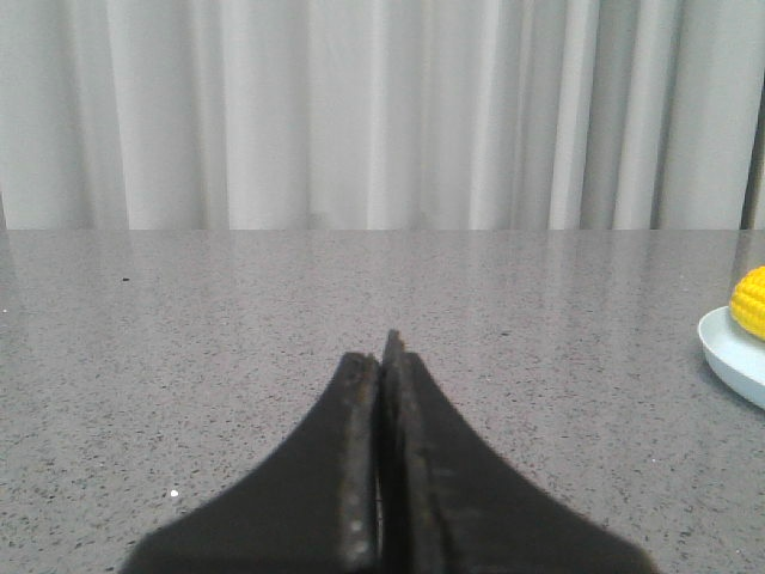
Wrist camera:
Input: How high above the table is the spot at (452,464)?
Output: about 0.125 meters
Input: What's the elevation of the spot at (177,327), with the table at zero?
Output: about 0.000 meters
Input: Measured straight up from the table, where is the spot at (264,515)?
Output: about 0.128 meters
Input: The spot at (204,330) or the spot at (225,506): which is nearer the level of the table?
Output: the spot at (204,330)
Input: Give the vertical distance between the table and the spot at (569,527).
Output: about 0.127 meters
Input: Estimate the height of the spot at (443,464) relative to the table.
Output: about 0.126 meters
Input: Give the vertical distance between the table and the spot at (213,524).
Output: about 0.129 meters
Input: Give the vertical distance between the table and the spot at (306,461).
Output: about 0.126 meters
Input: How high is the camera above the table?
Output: about 0.172 meters
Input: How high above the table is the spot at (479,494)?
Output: about 0.126 meters
